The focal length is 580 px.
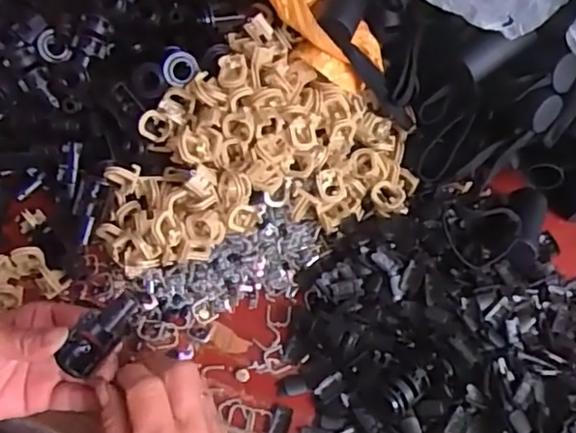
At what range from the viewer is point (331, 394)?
0.419 m

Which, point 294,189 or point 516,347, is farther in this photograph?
point 294,189

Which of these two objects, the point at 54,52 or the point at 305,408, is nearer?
the point at 305,408

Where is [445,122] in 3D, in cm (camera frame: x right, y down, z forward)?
(12.9, -7.7, 47.2)

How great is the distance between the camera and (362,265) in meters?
0.445

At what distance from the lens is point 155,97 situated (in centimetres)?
45.4

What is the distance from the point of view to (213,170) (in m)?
0.446

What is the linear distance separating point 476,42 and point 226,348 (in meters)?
0.302

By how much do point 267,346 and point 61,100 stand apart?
256 mm

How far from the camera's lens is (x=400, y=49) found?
50.6cm

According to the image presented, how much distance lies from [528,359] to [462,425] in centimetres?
6.9

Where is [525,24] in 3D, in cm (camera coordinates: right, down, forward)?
(17.2, -13.9, 41.8)

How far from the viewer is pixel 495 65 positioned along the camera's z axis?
44.5 cm

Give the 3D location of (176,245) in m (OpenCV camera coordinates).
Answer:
(-0.084, 0.021, 0.434)

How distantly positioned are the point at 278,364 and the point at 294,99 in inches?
8.26

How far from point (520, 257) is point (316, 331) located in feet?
0.587

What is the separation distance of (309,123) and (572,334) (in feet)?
0.866

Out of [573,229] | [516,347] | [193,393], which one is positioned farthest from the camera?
[573,229]

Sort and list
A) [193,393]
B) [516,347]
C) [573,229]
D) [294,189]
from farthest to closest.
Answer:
[573,229]
[294,189]
[516,347]
[193,393]

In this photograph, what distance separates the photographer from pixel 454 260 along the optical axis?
0.448m

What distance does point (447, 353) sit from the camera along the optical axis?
16.31 inches

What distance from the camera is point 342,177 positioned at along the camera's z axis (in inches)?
18.16

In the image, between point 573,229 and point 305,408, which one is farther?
point 573,229
